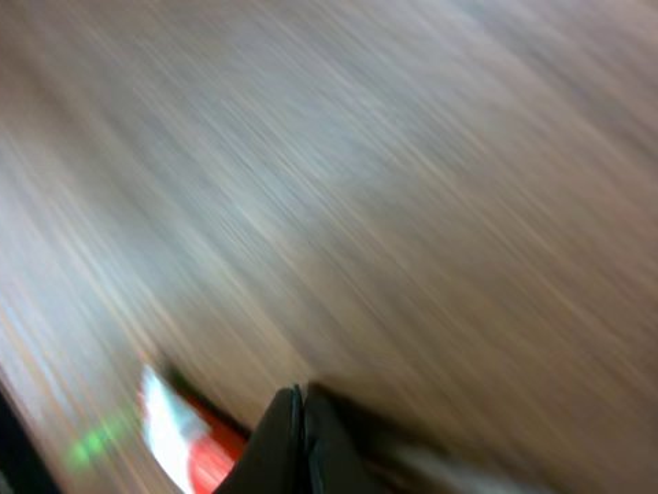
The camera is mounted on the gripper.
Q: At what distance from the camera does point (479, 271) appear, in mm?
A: 67
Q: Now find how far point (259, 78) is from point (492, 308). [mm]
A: 54
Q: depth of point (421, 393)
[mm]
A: 80
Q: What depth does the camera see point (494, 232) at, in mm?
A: 64
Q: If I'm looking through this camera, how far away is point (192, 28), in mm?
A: 82
